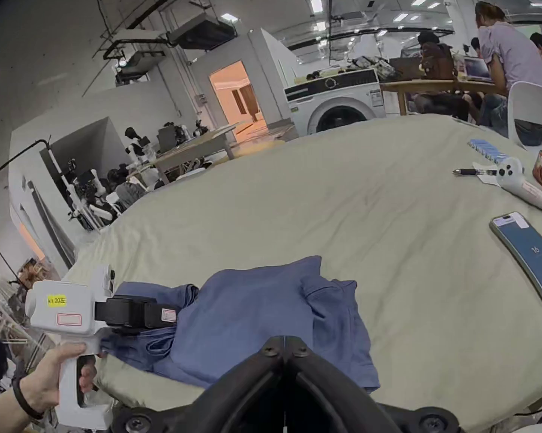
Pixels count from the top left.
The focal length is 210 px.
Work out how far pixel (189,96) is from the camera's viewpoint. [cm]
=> 519.1 cm
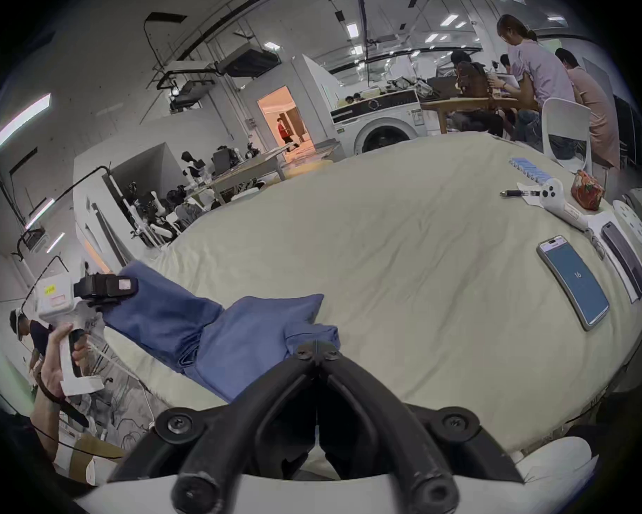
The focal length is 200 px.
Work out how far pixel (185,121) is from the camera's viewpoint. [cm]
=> 367.1 cm
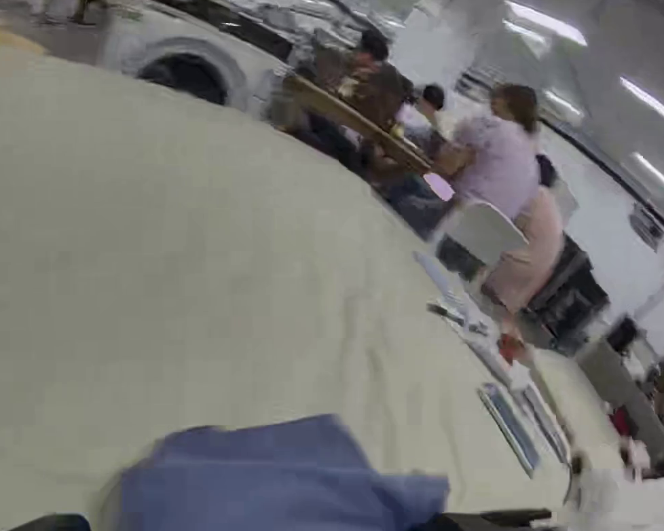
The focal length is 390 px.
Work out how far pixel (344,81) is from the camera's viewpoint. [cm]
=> 171.4 cm
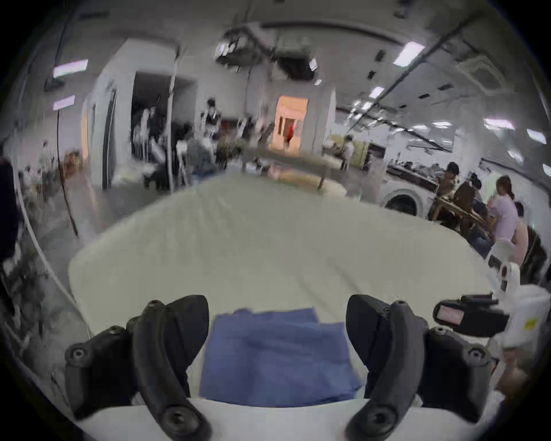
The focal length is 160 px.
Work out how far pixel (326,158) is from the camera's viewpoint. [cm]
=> 118.8 cm
